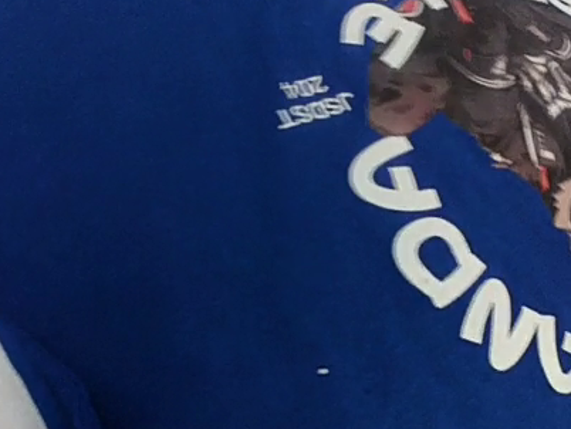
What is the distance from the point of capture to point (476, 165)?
0.165m

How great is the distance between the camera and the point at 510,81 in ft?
0.602

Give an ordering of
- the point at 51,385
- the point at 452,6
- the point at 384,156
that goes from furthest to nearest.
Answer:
the point at 452,6
the point at 384,156
the point at 51,385

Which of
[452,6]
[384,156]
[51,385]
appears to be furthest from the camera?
[452,6]

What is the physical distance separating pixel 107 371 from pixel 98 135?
0.075 metres

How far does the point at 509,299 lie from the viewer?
0.147 metres

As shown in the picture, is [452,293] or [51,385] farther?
[452,293]

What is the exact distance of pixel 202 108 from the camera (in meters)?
0.158

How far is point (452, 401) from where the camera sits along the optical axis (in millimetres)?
132

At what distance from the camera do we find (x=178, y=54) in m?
0.165

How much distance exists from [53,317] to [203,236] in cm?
5.1

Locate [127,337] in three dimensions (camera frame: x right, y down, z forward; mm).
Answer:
(-45, 33, 127)

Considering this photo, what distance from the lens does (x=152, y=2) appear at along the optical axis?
17.4 cm

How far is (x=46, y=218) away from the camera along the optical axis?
0.137 metres

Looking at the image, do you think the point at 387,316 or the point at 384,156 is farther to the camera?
the point at 384,156

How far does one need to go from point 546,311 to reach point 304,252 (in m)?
0.088

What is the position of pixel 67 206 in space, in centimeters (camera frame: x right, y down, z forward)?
(-6.8, -0.4, 13.9)

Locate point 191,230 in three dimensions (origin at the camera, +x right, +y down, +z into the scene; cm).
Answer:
(-2.8, 0.5, 14.1)

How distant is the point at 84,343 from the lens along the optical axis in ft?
0.408

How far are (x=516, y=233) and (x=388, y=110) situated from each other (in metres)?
0.064

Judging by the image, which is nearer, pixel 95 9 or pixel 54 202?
pixel 54 202

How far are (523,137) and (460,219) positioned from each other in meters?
0.052
